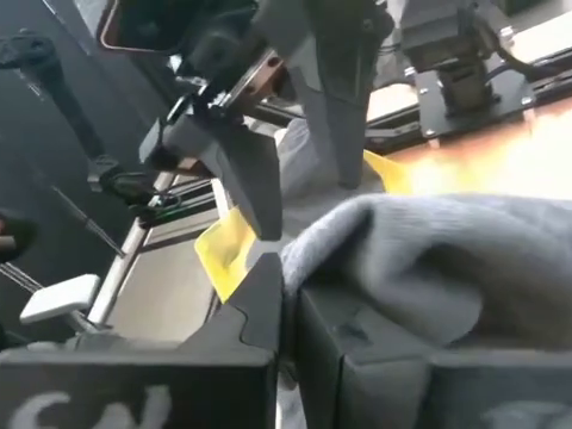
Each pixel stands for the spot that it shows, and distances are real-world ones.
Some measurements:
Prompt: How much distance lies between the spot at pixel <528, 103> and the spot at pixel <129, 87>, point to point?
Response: Approx. 2994 mm

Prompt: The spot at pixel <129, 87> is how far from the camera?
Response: Approx. 2916 mm

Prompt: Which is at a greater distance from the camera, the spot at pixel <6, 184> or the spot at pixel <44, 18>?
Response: The spot at pixel <44, 18>

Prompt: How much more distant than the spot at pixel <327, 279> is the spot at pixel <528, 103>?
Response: Approx. 391 mm

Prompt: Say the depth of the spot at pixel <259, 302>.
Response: Approx. 75 mm

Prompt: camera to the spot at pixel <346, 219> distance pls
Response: Approx. 90 mm

